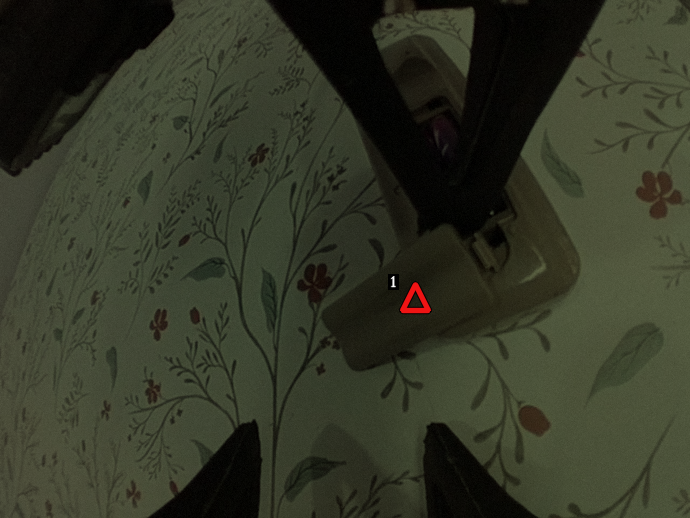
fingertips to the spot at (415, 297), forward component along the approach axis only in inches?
0.8 in
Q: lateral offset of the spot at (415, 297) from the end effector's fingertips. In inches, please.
right: 0.8 in
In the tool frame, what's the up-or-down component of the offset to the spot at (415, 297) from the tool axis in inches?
up: 1.4 in
